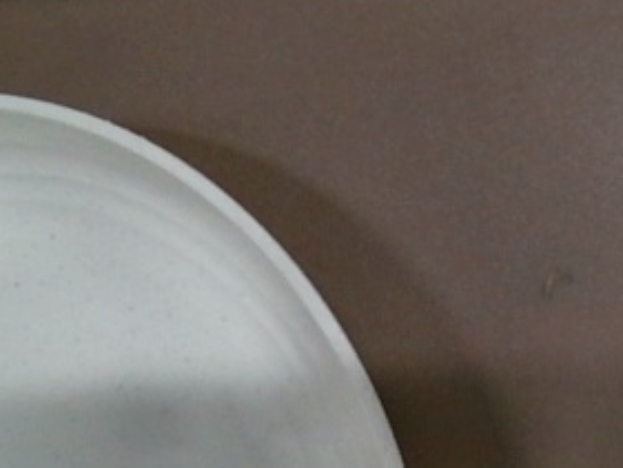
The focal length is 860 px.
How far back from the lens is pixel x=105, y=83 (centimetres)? 19.0 centimetres
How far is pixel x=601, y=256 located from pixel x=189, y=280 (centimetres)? 8.0 centimetres
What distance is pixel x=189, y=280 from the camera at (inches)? 6.8 inches
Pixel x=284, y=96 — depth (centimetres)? 17.7 centimetres
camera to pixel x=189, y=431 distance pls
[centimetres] 17.3 centimetres
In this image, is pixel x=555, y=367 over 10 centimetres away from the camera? yep
